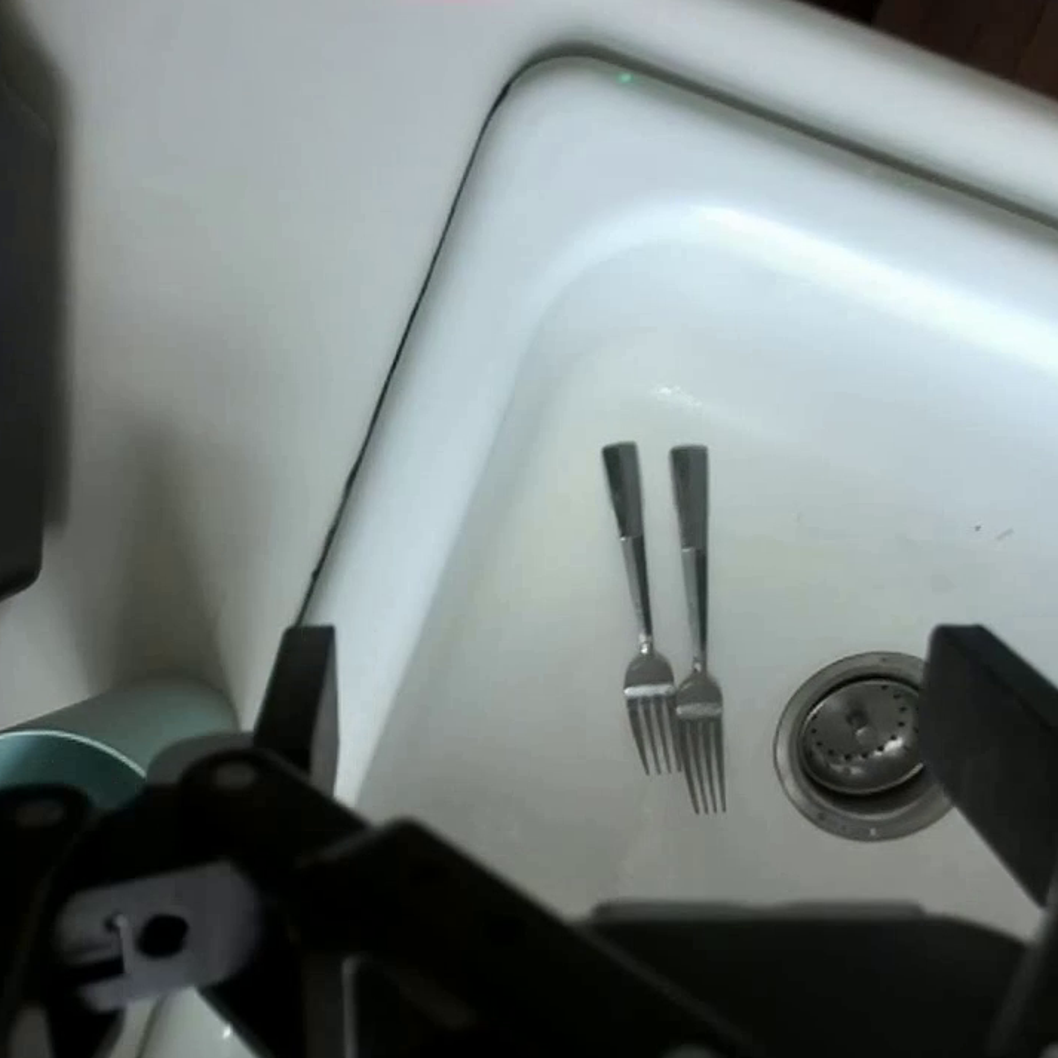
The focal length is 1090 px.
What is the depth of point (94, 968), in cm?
11.2
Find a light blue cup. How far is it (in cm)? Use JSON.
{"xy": [86, 747], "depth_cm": 32.6}
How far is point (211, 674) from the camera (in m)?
0.44
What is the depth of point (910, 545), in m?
0.60
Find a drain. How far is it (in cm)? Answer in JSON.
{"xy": [858, 784], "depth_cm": 64.0}
